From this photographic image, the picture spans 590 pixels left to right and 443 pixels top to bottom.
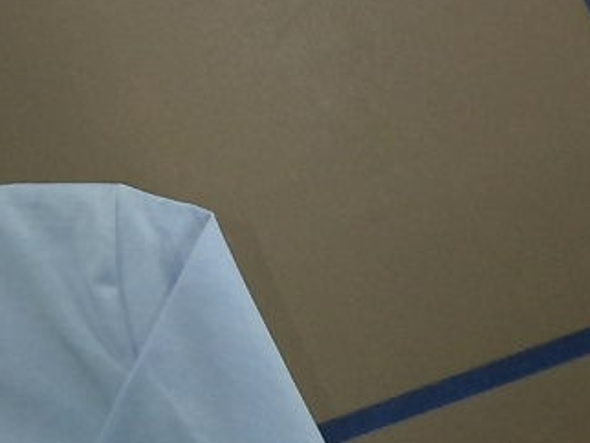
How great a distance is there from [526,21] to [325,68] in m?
0.093

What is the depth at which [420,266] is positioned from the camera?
361mm

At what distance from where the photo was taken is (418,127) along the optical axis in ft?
1.235

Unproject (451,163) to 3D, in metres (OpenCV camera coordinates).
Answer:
(0.067, -0.025, 0.373)

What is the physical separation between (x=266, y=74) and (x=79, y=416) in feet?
0.554

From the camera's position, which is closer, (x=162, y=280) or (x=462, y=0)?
(x=162, y=280)

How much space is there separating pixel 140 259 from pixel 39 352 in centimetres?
5.7

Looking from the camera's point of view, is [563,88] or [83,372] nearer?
[83,372]

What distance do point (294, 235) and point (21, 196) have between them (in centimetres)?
12.0

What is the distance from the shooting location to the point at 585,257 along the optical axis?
36.4 centimetres

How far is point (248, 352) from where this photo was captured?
1.136ft

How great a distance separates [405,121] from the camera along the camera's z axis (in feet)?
1.237

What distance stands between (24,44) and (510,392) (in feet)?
0.851

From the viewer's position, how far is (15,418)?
33.7 cm

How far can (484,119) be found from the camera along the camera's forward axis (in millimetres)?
378

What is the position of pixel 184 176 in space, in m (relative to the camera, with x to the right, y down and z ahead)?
(-0.048, -0.020, 0.367)

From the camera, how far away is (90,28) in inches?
15.07

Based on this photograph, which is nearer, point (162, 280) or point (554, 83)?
point (162, 280)

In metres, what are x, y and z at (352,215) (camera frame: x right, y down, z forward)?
(0.024, -0.003, 0.365)

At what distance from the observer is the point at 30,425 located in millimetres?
336

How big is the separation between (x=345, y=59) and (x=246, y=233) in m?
0.092
